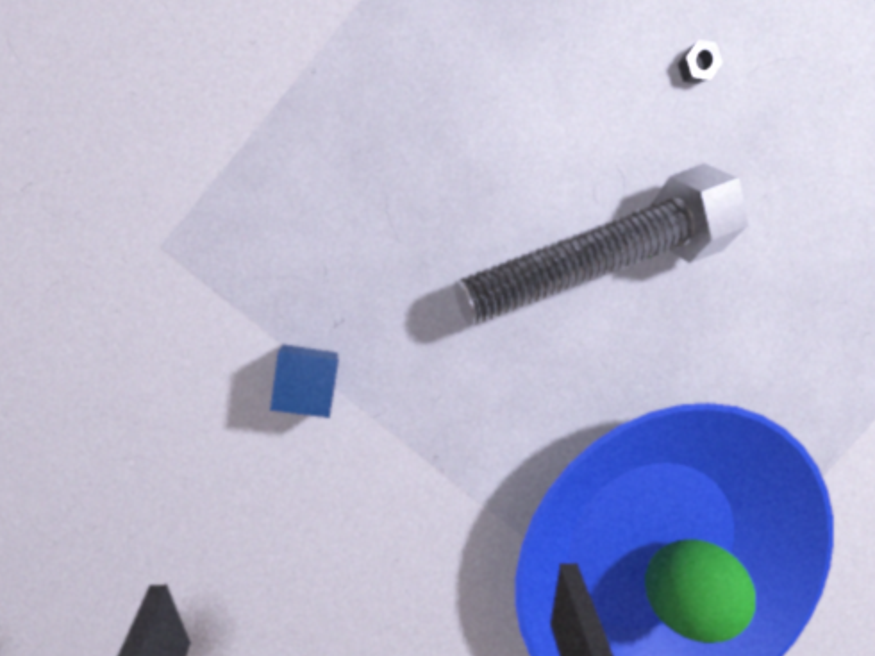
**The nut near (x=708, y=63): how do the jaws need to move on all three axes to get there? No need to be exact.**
Right: 137 millimeters, then up: 108 millimeters, then forward: 167 millimeters.

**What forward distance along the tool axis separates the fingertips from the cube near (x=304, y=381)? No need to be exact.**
90 millimeters.

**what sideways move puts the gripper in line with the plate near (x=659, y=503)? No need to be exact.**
Right: 132 millimeters.

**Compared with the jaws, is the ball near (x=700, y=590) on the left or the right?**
Right.

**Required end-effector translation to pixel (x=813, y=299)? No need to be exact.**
Right: 203 millimeters, then up: 14 millimeters, then forward: 144 millimeters.

